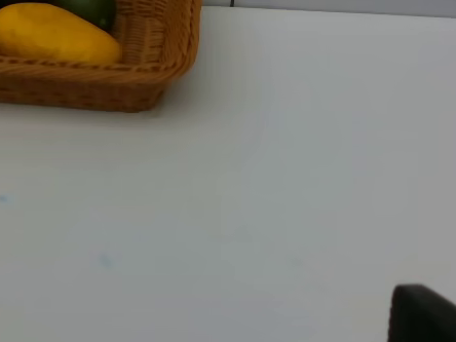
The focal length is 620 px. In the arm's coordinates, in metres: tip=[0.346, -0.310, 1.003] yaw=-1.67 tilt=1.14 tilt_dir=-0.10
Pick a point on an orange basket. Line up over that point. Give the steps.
Orange basket: at (31, 83)
Going straight down, the gripper lands: below the picture
Error right in the picture ≈ -0.094 m
Error up in the picture ≈ 0.352 m
Picture right, in the arm's axes = (cos(yaw), sin(yaw)) = (cos(-1.67), sin(-1.67)) = (-0.099, -0.995)
Picture up, in the arm's axes = (-sin(yaw), cos(yaw)) = (0.995, -0.099)
Move = error right × picture right + error up × picture up = -0.094 × (-0.099, -0.995) + 0.352 × (0.995, -0.099) = (0.360, 0.059) m
Goal = tip + move = (0.346, -0.310) + (0.360, 0.059) = (0.706, -0.251) m
Distance to move = √(0.360² + 0.059²) = 0.365 m
Already lined up (within 0.02 m)? 0.365 ≥ 0.02, so no
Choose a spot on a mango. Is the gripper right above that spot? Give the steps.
Mango: at (51, 34)
Going straight down, the gripper lands: below the picture
Error right in the picture ≈ -0.078 m
Error up in the picture ≈ 0.386 m
Picture right, in the arm's axes = (cos(yaw), sin(yaw)) = (cos(-1.67), sin(-1.67)) = (-0.099, -0.995)
Picture up, in the arm's axes = (-sin(yaw), cos(yaw)) = (0.995, -0.099)
Move = error right × picture right + error up × picture up = -0.078 × (-0.099, -0.995) + 0.386 × (0.995, -0.099) = (0.392, 0.039) m
Goal = tip + move = (0.346, -0.310) + (0.392, 0.039) = (0.738, -0.271) m
Distance to move = √(0.392² + 0.039²) = 0.394 m
Lined up (within 0.02 m)? 0.394 ≥ 0.02, so no
